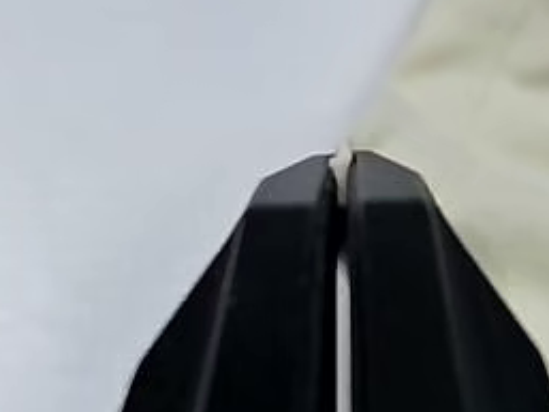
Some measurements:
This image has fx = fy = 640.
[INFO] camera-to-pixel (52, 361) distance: 0.115 m.
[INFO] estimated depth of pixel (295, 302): 0.066 m.
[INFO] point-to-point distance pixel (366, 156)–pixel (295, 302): 0.030 m.
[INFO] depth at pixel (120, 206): 0.120 m.
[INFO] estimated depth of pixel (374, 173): 0.083 m.
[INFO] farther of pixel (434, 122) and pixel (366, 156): Pixel (434, 122).
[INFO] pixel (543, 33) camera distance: 0.127 m.
